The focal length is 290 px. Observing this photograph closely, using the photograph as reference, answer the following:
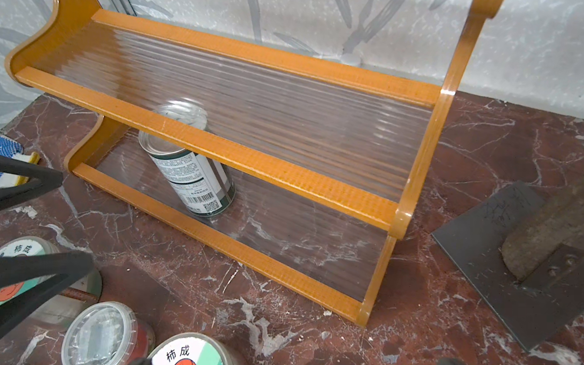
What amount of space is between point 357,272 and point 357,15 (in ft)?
1.362

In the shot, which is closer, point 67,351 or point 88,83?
point 67,351

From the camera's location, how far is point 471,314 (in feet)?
1.025

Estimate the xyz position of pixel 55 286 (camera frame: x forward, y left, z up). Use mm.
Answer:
(198, 162, -67)

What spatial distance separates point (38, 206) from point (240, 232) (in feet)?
1.112

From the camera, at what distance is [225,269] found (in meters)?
0.374

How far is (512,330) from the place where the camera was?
29.7 centimetres

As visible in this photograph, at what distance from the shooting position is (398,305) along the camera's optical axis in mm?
325

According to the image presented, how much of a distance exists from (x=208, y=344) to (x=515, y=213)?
384mm

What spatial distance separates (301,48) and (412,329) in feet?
1.744

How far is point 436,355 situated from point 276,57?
0.342 metres

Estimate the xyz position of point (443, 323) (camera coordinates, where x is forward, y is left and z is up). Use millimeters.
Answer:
(311, -166, -144)

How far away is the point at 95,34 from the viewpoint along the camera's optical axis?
0.409 m

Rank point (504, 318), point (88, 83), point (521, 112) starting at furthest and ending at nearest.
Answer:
point (521, 112) → point (88, 83) → point (504, 318)

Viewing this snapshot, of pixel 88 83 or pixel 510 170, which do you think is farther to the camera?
pixel 510 170

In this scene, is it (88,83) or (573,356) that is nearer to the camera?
(573,356)

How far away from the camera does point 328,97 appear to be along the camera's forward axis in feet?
0.967

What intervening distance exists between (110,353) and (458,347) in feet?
1.157

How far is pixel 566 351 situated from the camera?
28.4 centimetres

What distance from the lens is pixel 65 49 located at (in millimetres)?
395

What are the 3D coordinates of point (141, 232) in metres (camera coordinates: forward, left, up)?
(0.418, 0.216, -0.067)

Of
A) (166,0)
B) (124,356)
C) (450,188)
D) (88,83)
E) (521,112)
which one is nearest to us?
(124,356)

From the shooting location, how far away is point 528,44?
17.34 inches
